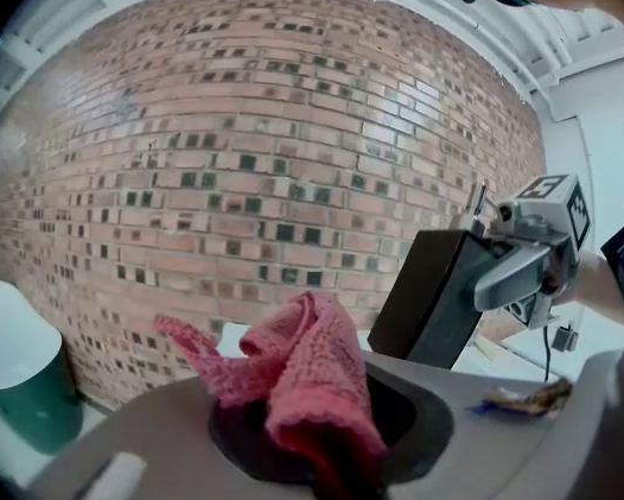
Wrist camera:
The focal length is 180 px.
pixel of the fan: Not in view
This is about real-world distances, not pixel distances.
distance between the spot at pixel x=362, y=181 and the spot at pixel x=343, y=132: 17 centimeters
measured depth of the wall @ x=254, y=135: 49 centimeters
